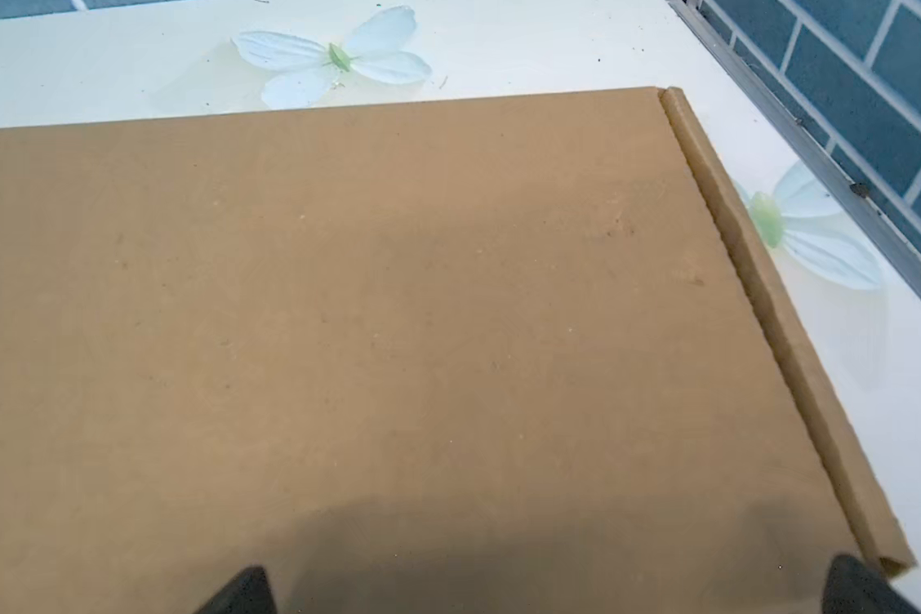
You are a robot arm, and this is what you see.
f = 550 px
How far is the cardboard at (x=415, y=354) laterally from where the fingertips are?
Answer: It's 3cm left.
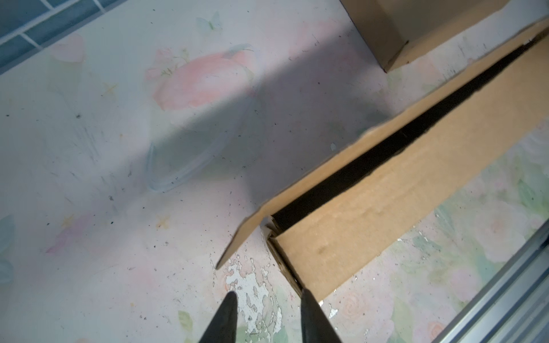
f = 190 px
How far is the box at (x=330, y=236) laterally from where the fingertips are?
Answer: It's 5cm right.
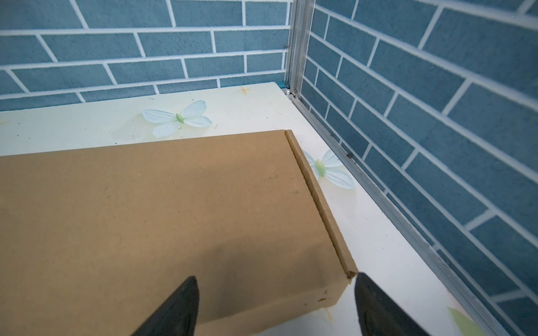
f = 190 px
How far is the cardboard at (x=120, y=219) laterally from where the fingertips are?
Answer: It's 11cm left.
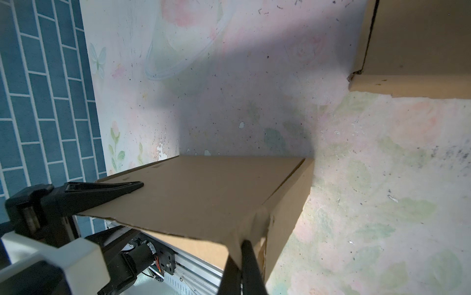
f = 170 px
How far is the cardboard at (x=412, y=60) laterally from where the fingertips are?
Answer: It's 15cm right.
